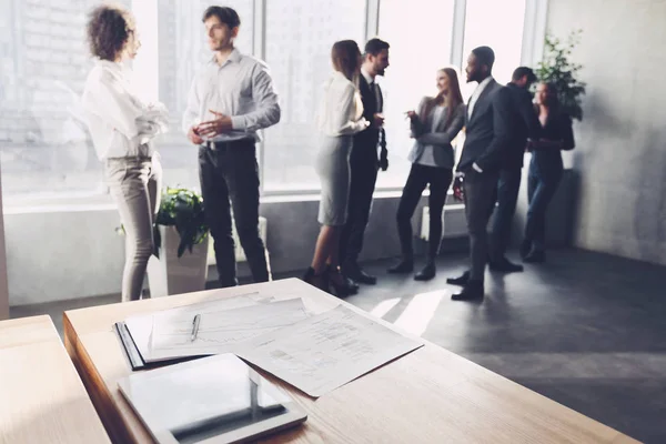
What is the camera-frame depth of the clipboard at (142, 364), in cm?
100.1
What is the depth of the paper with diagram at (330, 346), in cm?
104.4
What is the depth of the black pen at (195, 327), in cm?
111.9
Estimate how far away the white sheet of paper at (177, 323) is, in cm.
121.8
